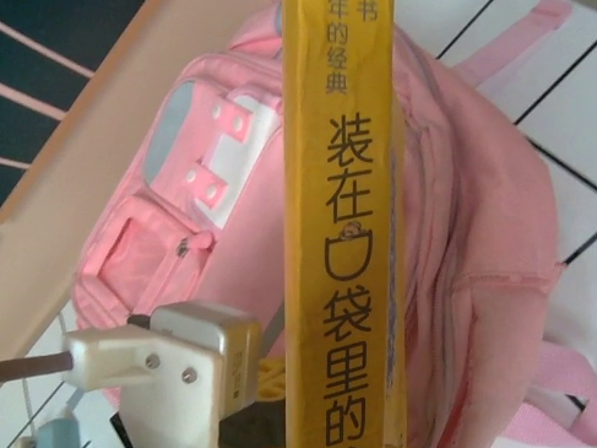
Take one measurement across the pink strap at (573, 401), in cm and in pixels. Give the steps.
Real size ~ 5.1 cm
Edge pixels: (555, 446), (589, 364)
Size in pixels = sqrt((589 - 555)**2 + (446 - 364)**2) = 89 px
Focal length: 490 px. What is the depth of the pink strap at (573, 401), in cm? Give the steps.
Distance from the camera = focal length * real size / size in pixels = 490 * 5.1 / 89 = 28.1 cm
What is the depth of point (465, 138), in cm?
28.9
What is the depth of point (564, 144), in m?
0.32
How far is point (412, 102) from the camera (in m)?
0.30
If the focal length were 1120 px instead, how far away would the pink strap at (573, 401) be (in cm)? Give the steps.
Distance from the camera = focal length * real size / size in pixels = 1120 * 5.1 / 89 = 64.2 cm
